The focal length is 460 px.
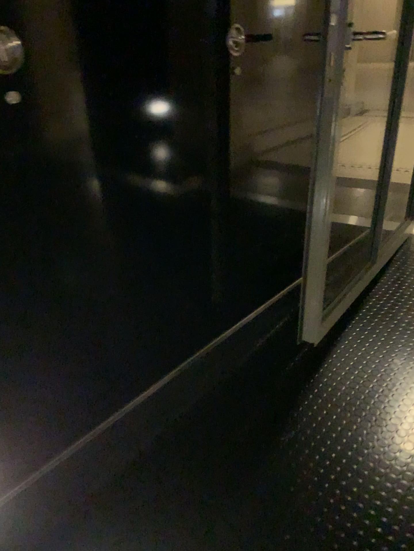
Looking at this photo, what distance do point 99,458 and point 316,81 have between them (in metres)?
1.45

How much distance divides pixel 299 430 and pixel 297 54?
124 centimetres

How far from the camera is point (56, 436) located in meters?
1.19

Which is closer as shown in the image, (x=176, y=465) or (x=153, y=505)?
(x=153, y=505)

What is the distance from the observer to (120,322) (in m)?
1.24

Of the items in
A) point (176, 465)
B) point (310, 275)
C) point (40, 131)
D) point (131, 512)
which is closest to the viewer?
point (40, 131)

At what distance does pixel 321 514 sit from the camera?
1.23 meters

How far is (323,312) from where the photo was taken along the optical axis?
1843 millimetres

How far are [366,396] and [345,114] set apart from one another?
0.97m

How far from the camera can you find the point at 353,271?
2.10m

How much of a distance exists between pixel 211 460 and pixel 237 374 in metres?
0.40

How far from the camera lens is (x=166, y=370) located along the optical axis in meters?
1.48

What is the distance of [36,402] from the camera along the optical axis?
3.61 feet

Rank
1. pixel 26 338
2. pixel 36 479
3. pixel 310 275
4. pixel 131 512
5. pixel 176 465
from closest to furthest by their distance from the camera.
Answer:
pixel 26 338 → pixel 36 479 → pixel 131 512 → pixel 176 465 → pixel 310 275

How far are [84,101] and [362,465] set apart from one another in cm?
125

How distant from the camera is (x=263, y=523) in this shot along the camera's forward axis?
123 centimetres

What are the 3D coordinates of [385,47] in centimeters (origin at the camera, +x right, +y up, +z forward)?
(69, 85, 175)

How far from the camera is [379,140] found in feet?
6.29

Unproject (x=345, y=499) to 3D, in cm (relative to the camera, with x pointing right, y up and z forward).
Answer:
(39, -64, 127)

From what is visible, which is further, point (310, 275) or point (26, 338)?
point (310, 275)

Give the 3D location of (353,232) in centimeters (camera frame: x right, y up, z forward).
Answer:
(70, 18, 216)

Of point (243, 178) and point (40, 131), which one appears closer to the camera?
point (40, 131)

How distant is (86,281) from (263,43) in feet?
2.92
